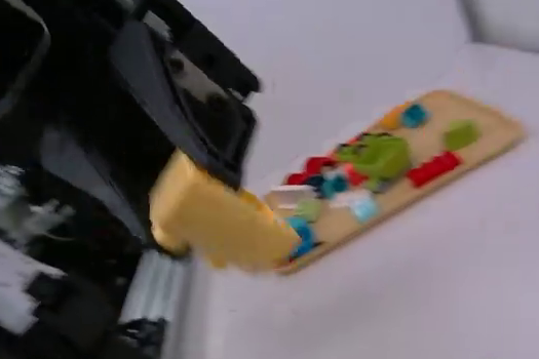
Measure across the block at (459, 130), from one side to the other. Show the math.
Real span ≈ 3.6 cm
Edge pixels: (457, 121), (464, 147)
Span in the image = √((464 − 457)² + (147 − 121)²) = 27 px
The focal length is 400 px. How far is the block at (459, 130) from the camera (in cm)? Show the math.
Distance from the camera = focal length × real span ÷ span in the image = 400 × 3.6 ÷ 27 = 53.3 cm
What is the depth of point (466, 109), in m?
0.61
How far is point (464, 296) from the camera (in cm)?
37.7
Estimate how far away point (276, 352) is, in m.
0.47
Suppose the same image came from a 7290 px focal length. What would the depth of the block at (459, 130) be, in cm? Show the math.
Distance from the camera = focal length × real span ÷ span in the image = 7290 × 3.6 ÷ 27 = 972.0 cm
